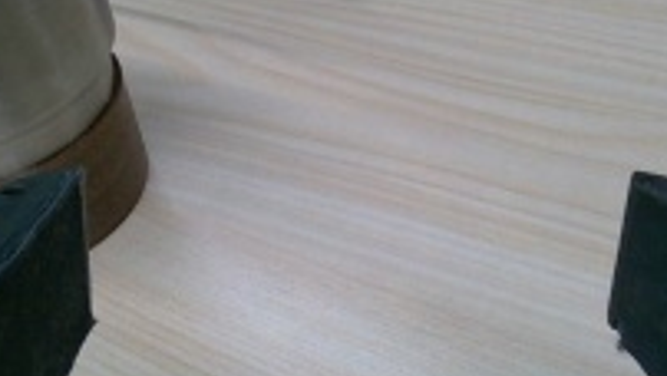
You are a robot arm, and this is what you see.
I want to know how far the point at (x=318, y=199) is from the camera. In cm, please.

19.0

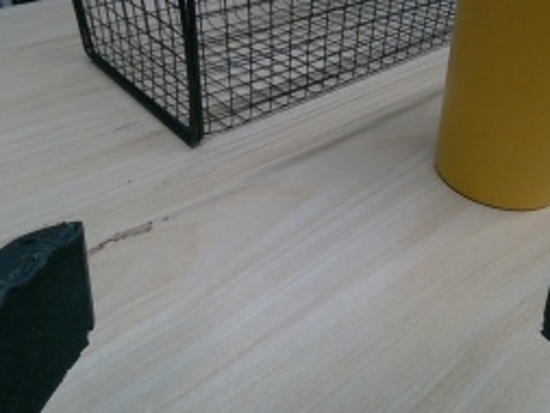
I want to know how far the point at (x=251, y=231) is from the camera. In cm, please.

19.5

